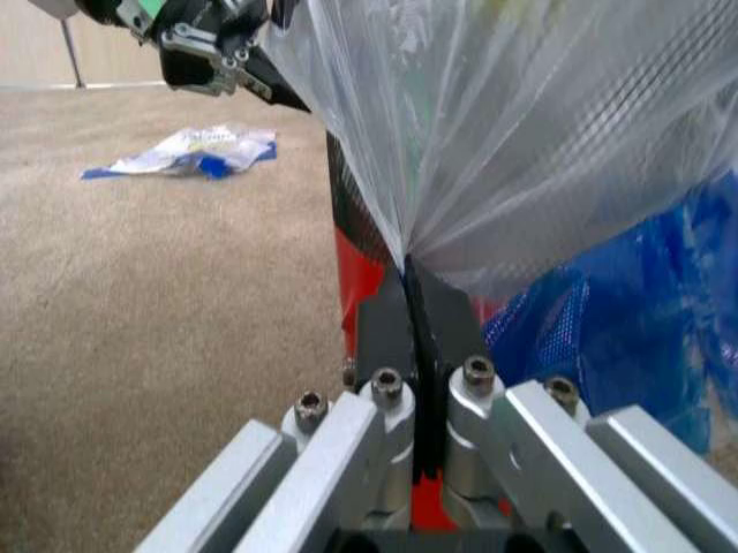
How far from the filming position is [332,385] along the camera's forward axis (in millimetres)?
375

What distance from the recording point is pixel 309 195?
717 millimetres

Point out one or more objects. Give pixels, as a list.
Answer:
- bag (542, 127)
